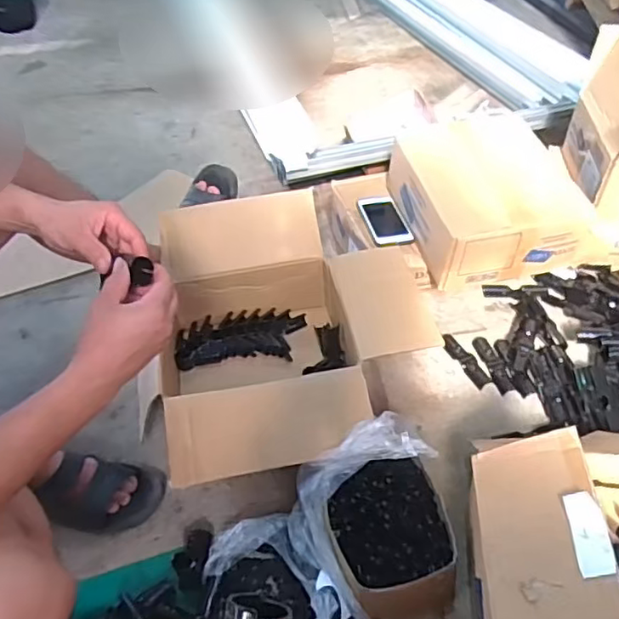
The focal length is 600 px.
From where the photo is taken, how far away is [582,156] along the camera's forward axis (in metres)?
1.218

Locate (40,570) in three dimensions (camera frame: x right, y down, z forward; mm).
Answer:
(-233, 226, 516)

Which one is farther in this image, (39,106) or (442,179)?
(39,106)

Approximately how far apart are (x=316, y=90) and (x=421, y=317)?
3.748 feet

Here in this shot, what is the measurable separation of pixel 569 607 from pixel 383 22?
2.277 m

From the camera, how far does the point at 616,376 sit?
100.5 cm

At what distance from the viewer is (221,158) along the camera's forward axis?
1663mm

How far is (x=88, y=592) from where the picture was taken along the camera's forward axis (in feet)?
2.727

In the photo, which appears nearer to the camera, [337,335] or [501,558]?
[501,558]

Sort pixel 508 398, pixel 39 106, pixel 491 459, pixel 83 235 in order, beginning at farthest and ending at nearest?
pixel 39 106 → pixel 508 398 → pixel 491 459 → pixel 83 235

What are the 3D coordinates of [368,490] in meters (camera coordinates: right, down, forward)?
(0.085, 0.260, 0.857)

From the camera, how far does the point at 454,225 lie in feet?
3.343

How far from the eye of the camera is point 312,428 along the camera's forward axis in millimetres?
880

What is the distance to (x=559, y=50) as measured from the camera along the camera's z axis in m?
1.542

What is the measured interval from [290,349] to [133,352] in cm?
52.0

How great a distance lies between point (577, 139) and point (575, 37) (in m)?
1.042

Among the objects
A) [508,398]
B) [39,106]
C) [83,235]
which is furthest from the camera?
[39,106]

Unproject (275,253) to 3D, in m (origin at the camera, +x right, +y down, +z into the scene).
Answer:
(-0.063, -0.105, 1.123)

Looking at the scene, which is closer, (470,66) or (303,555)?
(303,555)

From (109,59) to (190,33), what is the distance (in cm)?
29.8

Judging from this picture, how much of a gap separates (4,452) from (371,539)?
496 millimetres

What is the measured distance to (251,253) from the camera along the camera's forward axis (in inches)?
44.37

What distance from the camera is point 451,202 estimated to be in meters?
1.043
